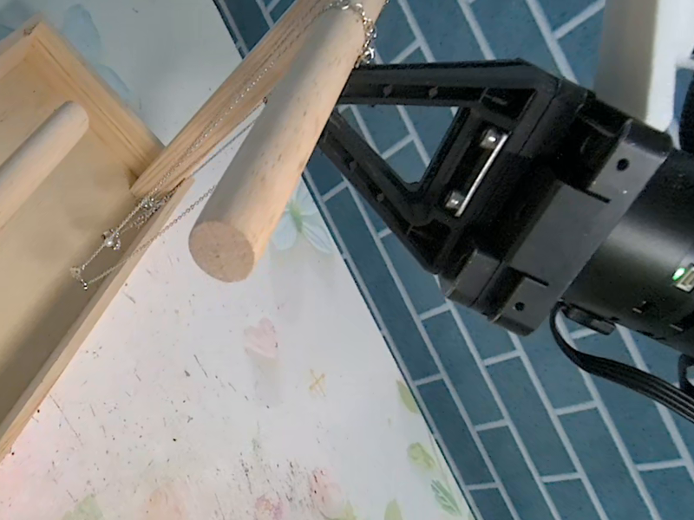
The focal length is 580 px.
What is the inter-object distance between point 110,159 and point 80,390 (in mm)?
171

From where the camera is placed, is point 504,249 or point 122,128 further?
point 122,128

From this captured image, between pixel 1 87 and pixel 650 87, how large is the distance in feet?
1.19

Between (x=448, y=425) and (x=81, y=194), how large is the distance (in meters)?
0.47

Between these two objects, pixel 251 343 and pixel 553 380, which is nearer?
pixel 251 343

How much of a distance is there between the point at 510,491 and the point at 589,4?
42.9cm

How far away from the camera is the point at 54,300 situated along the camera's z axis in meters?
0.34

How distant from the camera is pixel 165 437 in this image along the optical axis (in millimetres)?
377

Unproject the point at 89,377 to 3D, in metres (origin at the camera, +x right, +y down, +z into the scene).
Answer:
(-0.167, 0.071, 0.348)

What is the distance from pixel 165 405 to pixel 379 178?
0.793 ft

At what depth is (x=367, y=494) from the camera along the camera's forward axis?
0.51 metres

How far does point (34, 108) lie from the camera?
1.263 feet

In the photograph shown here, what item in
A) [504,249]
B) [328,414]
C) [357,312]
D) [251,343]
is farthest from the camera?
[357,312]

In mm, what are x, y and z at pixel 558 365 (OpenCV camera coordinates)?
(184, 97, 606)

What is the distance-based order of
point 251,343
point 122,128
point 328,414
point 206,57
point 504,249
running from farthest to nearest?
point 206,57, point 328,414, point 251,343, point 122,128, point 504,249

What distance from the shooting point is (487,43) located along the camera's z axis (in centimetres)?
56.6

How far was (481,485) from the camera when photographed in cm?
67.8

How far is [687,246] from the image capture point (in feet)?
0.70

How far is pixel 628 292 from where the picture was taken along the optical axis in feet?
0.71

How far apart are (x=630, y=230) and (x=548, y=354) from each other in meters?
0.42

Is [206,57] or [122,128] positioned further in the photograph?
[206,57]

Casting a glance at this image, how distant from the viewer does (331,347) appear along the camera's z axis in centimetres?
54.7

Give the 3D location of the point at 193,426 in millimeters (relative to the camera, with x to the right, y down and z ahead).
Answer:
(-110, 113, 398)
